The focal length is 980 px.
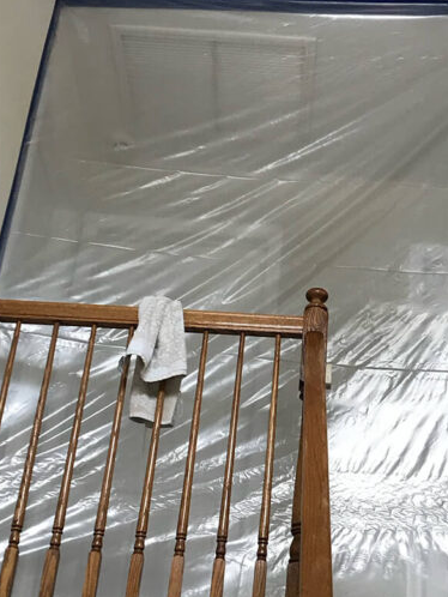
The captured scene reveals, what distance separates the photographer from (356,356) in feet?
12.7

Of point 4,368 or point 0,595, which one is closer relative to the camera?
point 0,595

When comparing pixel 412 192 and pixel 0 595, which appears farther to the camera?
pixel 412 192

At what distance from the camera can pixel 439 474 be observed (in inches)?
143

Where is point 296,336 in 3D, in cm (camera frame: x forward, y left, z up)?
(299, -22, -12)

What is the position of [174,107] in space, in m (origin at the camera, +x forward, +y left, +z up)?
(4.33, 0.22, 0.84)

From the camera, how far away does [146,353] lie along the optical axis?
295cm

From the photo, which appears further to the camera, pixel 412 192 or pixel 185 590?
pixel 412 192

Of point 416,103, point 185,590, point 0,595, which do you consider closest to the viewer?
point 0,595

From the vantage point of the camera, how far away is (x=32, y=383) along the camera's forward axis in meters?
3.46

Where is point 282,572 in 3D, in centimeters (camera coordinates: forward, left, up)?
(353, -21, -99)

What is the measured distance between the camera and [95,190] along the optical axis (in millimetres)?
4058

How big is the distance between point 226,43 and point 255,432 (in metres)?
1.59

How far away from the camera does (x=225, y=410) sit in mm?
3635

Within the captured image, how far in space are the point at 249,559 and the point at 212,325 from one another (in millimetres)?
912

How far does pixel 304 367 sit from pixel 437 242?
1873 millimetres

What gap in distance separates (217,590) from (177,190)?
178 cm

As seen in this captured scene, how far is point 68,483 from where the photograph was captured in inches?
111

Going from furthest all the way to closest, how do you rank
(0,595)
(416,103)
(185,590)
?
(416,103) > (185,590) > (0,595)

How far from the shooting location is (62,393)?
3544 mm

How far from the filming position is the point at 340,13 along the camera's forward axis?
3.88 meters

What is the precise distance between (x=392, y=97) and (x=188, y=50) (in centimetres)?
88

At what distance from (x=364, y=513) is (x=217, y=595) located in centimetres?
115
